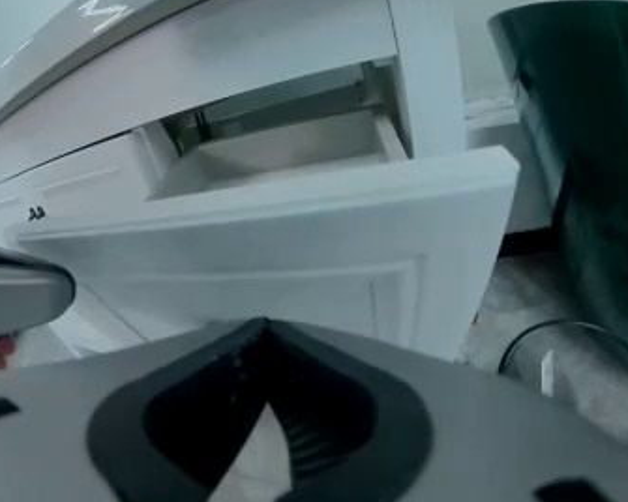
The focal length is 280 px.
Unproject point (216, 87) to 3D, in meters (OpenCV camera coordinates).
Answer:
(-0.086, -0.143, 0.210)

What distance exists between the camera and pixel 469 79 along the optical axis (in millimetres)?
660

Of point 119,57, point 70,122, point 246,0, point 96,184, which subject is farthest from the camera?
point 96,184

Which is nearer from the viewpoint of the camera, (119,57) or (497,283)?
(119,57)

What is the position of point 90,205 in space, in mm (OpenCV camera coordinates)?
(-310, -51, 320)

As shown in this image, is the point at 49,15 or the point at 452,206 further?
the point at 49,15

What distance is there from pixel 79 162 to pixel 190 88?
0.201 meters

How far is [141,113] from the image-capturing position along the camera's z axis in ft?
0.754

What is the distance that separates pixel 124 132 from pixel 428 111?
31.6cm

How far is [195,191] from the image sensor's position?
33.0 centimetres

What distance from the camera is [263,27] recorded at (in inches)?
6.91

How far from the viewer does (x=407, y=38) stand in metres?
0.173

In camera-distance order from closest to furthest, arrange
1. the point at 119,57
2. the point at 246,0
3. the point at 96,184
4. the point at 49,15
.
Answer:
the point at 246,0 < the point at 119,57 < the point at 96,184 < the point at 49,15

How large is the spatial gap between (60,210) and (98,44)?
293mm

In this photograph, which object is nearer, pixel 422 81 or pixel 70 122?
pixel 422 81

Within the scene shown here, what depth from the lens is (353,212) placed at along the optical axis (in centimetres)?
9.9

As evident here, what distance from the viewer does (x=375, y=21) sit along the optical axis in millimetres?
169

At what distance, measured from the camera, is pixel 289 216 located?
10.1cm

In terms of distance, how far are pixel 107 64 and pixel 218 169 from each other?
0.184 metres

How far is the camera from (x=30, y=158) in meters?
0.277

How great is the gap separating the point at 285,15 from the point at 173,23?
0.337 feet

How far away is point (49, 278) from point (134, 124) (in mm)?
214

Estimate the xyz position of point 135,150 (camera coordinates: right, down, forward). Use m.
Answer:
(-0.201, -0.107, 0.266)
